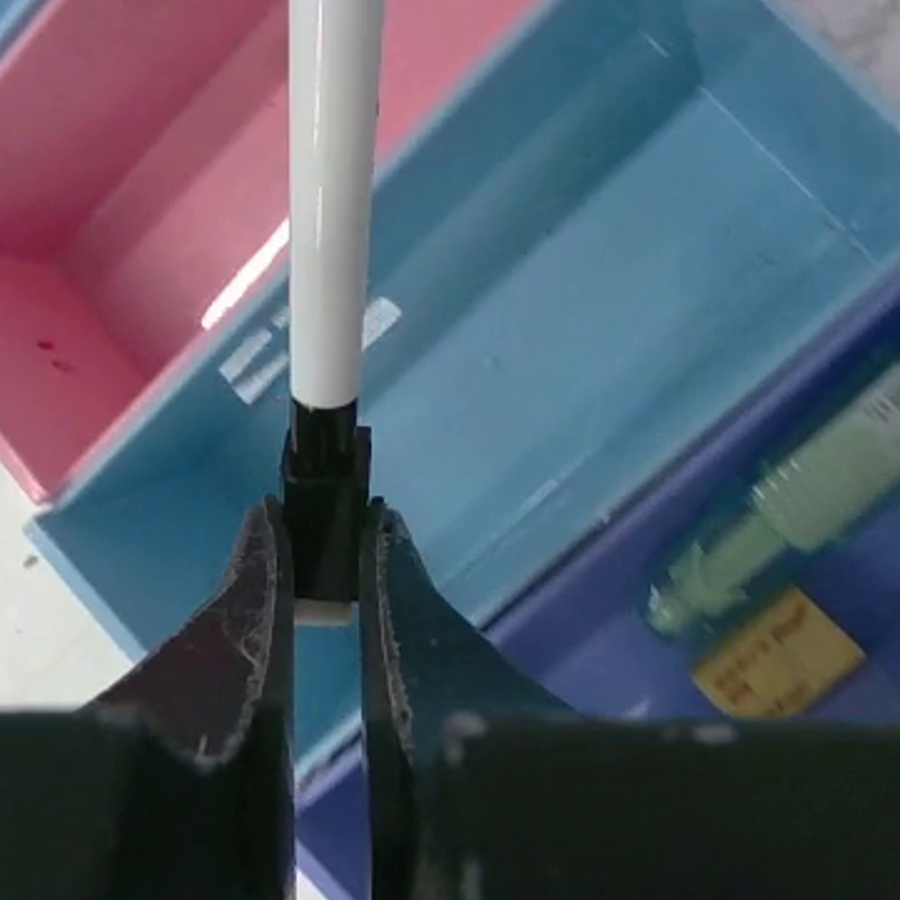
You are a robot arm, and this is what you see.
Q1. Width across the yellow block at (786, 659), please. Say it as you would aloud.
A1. Two centimetres

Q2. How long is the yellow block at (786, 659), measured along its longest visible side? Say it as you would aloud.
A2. Three centimetres

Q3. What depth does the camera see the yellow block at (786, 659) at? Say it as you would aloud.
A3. Twenty-two centimetres

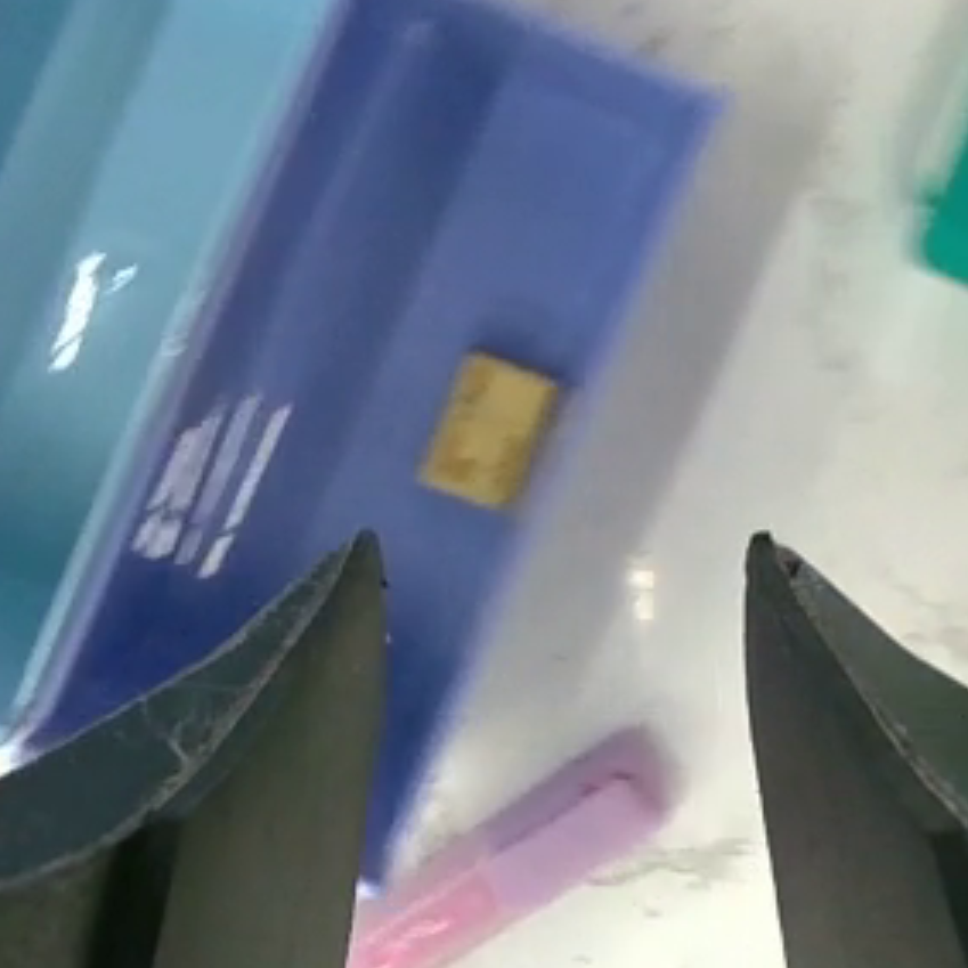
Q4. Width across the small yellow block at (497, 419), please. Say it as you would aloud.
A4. Two centimetres

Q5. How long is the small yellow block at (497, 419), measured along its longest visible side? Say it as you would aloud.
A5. Three centimetres

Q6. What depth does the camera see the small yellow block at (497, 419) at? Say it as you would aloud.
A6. Thirty-one centimetres

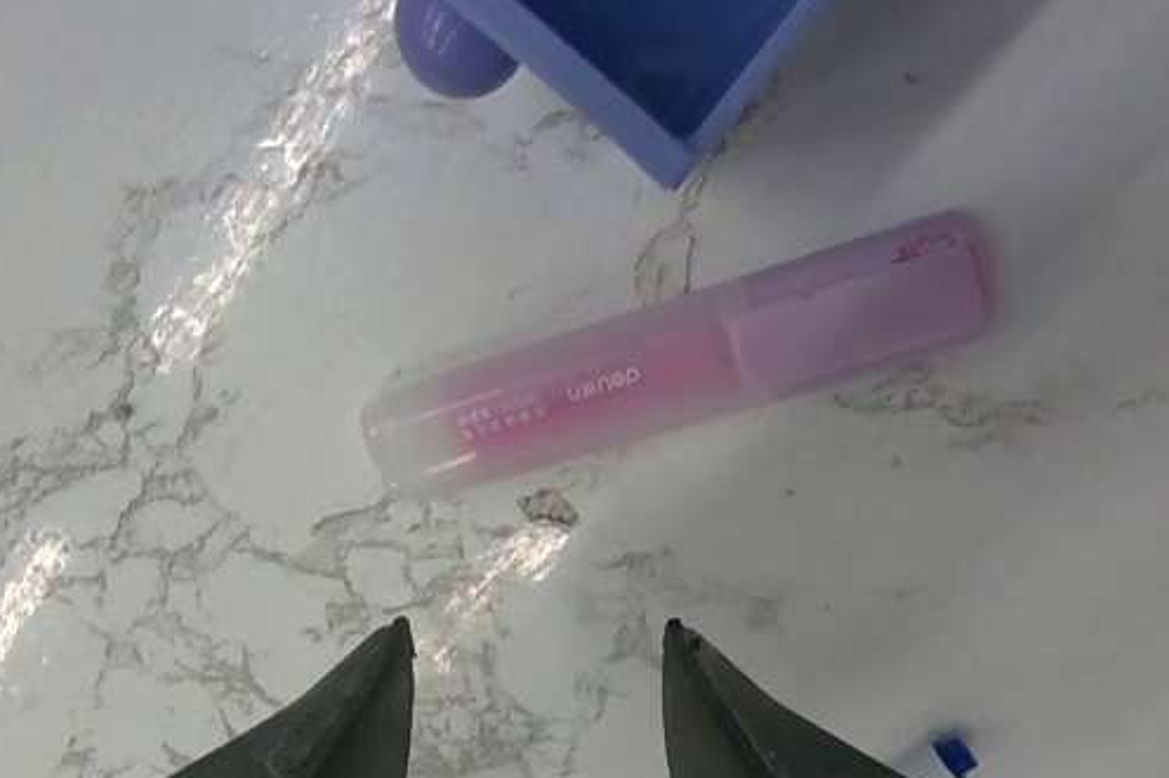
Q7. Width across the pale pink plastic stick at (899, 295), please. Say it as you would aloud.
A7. Two centimetres

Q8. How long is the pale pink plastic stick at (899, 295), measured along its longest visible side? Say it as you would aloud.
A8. Twelve centimetres

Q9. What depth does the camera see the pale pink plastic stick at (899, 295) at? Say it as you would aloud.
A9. Fifteen centimetres

